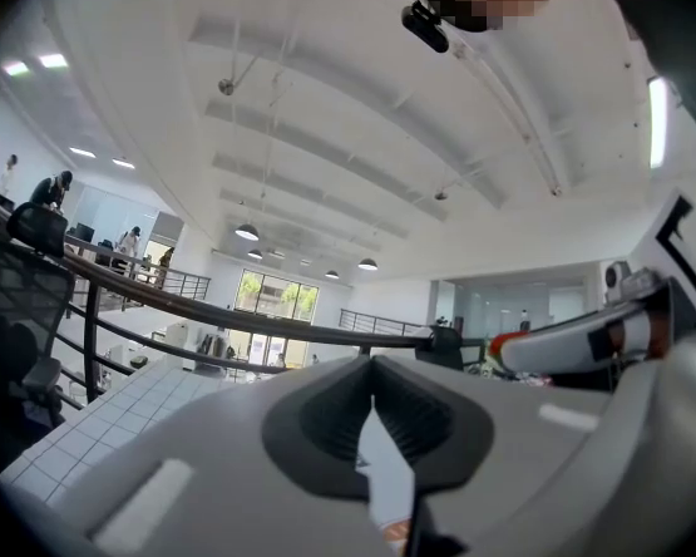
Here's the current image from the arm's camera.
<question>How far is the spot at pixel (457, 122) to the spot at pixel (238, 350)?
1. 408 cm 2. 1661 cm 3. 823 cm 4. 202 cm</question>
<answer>3</answer>
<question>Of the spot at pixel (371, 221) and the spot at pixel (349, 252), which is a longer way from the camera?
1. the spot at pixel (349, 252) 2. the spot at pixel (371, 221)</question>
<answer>1</answer>
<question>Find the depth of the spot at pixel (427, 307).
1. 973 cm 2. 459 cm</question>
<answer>2</answer>
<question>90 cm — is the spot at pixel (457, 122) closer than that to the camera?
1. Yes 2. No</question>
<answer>2</answer>
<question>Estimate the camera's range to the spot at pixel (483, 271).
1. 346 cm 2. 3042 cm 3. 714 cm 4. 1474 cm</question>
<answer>1</answer>
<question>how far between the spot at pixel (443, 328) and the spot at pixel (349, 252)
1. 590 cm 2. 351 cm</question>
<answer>1</answer>
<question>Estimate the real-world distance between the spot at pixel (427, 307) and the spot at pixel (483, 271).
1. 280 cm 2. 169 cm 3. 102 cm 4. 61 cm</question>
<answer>2</answer>
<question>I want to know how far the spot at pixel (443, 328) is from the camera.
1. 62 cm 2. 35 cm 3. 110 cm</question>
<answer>3</answer>
